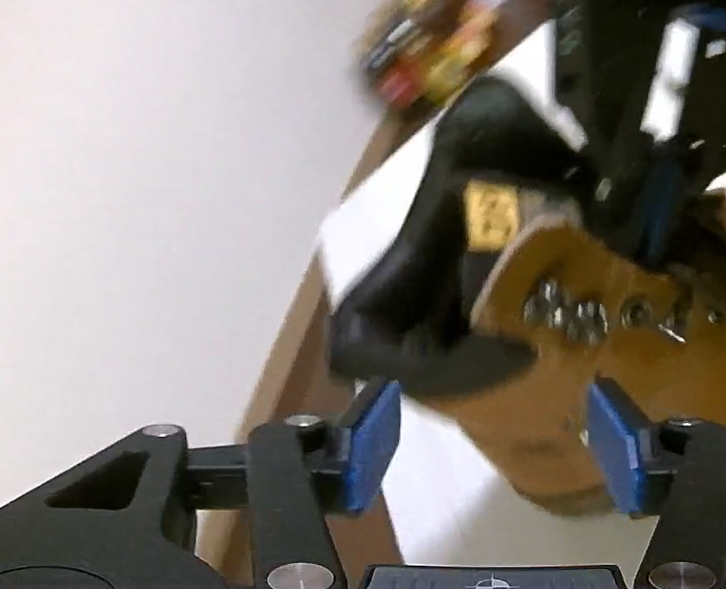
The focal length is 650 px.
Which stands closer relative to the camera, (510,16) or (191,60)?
(191,60)

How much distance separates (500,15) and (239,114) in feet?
3.700

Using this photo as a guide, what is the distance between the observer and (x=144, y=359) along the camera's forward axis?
1.691 meters

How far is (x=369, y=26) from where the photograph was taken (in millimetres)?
2338

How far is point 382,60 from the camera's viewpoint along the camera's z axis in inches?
87.00

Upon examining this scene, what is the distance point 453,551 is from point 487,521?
0.030 meters

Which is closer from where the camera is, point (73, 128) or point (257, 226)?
point (73, 128)

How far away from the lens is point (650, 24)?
0.542ft

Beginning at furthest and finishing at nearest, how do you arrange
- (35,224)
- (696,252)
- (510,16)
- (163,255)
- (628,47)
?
(510,16) > (163,255) > (35,224) > (696,252) > (628,47)

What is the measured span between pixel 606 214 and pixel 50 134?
5.474ft

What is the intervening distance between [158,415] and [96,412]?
0.606 ft

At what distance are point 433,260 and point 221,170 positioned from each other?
171.6 centimetres

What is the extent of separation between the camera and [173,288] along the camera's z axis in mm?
1768

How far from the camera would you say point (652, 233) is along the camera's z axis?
204mm

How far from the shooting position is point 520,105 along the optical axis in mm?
260

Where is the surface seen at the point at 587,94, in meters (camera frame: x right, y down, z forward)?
(0.064, -0.058, 0.175)

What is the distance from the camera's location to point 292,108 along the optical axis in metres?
2.097

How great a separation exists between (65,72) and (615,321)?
1.730 meters

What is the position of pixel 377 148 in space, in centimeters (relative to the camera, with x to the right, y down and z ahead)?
(4.7, -52.9, 232.8)

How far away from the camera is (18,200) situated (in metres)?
1.481

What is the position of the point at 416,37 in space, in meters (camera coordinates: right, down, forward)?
(0.166, -0.894, 2.142)

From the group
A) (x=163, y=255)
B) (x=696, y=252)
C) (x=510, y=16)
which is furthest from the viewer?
(x=510, y=16)
